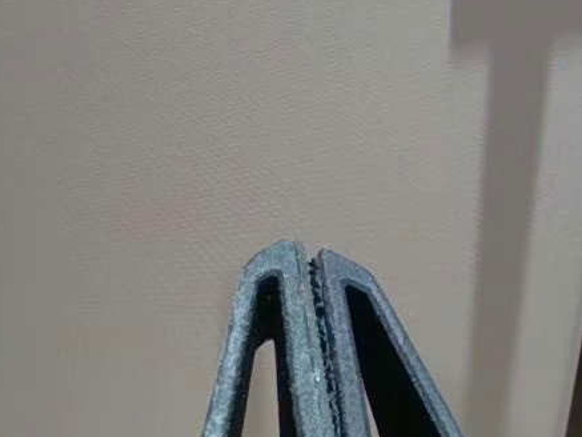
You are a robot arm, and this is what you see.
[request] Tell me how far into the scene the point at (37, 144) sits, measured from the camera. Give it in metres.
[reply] 0.472m.
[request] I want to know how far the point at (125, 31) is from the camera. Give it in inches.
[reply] 17.8in.
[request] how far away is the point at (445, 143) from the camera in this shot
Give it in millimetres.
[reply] 509mm.
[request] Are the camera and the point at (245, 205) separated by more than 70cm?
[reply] No.
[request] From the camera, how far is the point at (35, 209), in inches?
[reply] 19.3in.
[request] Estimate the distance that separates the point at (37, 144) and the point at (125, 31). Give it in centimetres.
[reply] 8.0cm.
